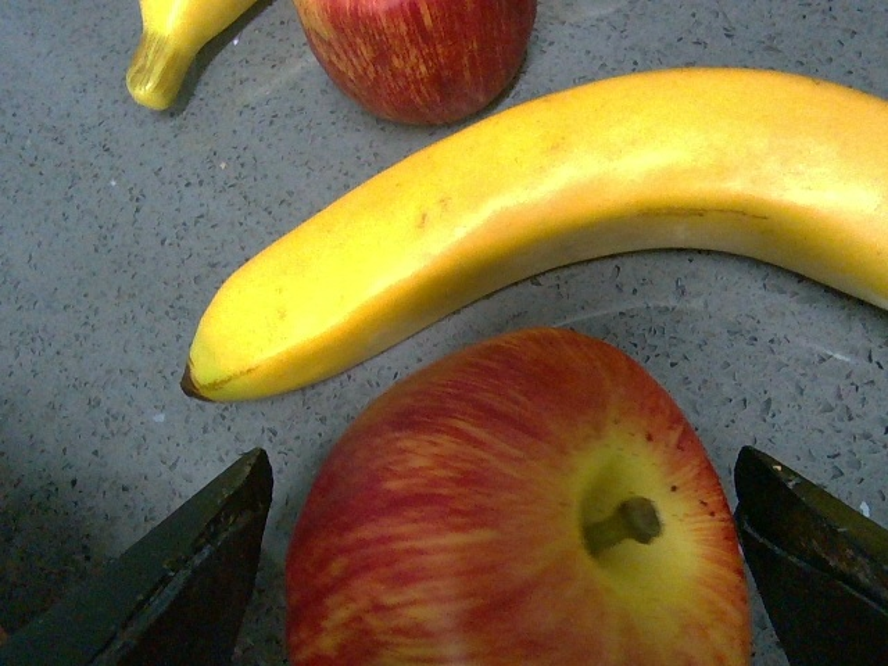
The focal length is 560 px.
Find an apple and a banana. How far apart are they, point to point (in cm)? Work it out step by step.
Apple: pixel (519, 507), depth: about 7.0 cm
Banana: pixel (759, 165), depth: about 11.1 cm
Gap in the image plane: about 7.9 cm
Depth gap = 11.1 - 7.0 = 4.1 cm
Distance = sqrt(gap in the image plane^2 + depth gap^2) = sqrt(7.9^2 + 4.1^2) = 8.9 cm
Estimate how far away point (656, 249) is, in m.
0.146
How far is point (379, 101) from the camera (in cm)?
15.5
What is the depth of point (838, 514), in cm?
7.7
